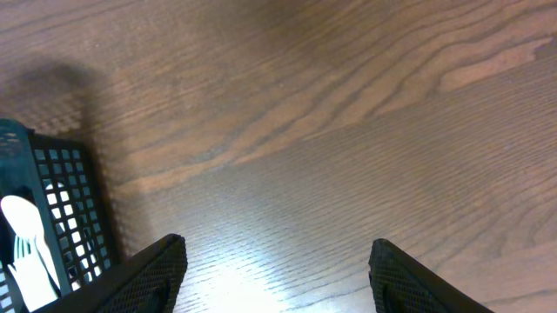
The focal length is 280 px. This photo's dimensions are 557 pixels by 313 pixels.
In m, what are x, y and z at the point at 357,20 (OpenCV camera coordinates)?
(0.083, -0.138, 0.286)

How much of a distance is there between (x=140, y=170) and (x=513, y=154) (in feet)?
1.265

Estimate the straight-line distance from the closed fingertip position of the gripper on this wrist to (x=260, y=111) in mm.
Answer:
212

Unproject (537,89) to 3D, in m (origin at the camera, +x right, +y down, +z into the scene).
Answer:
(0.265, -0.066, 0.283)

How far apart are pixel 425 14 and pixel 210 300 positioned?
37.0 centimetres

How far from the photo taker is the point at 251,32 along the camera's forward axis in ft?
0.948

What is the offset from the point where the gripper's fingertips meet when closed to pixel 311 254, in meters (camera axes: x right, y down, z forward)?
(0.037, 0.068, 0.199)

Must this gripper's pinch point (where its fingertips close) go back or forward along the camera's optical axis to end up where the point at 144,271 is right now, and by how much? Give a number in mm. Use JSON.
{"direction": "back", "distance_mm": 20}

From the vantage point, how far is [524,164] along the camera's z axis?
0.938 ft

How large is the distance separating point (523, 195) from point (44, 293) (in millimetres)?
498

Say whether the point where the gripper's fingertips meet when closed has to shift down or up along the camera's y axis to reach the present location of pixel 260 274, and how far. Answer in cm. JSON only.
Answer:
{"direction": "down", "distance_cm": 9.0}

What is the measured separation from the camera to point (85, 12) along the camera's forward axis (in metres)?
0.292

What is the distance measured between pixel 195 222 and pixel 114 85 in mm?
166

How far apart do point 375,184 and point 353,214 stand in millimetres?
38

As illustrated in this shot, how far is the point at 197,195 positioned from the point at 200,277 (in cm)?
8.8

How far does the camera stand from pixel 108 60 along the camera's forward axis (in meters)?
0.293

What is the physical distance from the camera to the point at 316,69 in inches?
11.35

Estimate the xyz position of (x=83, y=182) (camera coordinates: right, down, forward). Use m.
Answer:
(-0.189, 0.026, 0.275)

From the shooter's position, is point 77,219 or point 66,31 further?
point 66,31

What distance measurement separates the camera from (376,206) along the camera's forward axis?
0.291m

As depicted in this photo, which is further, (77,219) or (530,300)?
(530,300)

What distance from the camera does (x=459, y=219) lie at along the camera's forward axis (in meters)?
0.289

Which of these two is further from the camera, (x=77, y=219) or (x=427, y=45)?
(x=427, y=45)

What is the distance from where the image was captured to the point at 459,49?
0.933 ft

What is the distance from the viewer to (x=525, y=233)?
0.944 feet
